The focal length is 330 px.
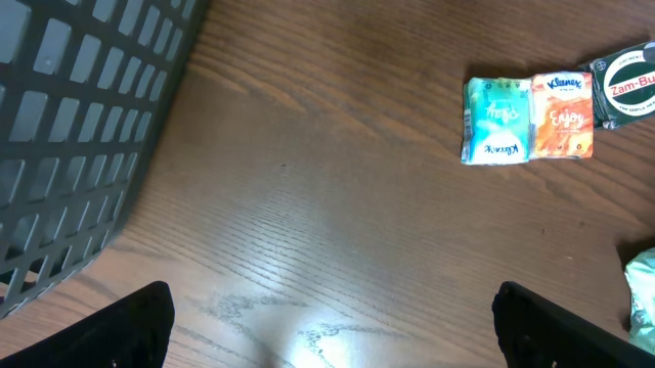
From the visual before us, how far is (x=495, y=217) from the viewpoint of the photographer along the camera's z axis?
1.059 ft

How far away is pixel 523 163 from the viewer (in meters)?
0.317

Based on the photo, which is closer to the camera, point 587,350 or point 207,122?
point 587,350

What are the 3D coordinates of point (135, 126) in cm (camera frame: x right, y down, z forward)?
(-15.6, -4.7, 26.3)

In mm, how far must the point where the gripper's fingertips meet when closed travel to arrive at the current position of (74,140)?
193

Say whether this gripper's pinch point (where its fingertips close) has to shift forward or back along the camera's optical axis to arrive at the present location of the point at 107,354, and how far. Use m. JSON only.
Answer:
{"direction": "back", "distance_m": 0.025}

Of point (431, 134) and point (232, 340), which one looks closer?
point (431, 134)

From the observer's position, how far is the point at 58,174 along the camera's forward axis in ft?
0.641

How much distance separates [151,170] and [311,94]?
0.578 feet

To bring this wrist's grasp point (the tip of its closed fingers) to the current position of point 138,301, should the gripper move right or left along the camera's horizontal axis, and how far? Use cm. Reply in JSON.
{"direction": "left", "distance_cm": 4.6}

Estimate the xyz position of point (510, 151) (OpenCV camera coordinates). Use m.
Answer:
(0.155, -0.029, 0.286)

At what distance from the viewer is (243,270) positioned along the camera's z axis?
13.26 inches

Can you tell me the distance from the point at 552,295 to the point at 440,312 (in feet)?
0.365

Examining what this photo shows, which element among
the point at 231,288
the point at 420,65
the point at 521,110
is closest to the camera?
the point at 521,110

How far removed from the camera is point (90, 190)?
9.30 inches

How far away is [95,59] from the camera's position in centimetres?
18.7

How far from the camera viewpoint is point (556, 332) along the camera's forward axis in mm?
69

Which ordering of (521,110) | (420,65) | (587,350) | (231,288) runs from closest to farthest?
(587,350)
(521,110)
(420,65)
(231,288)

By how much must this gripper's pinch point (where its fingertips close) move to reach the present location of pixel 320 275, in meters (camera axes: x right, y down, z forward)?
(-0.009, 0.058, 0.239)

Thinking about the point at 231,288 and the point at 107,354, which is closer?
the point at 107,354

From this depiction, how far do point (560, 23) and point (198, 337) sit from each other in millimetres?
471

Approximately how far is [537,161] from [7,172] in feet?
1.275

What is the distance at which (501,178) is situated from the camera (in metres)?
0.319

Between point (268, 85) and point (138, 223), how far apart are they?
0.631 feet

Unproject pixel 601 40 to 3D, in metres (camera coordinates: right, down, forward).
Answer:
(0.251, -0.134, 0.305)

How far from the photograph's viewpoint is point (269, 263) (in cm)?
33.5

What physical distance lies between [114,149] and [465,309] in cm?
34.4
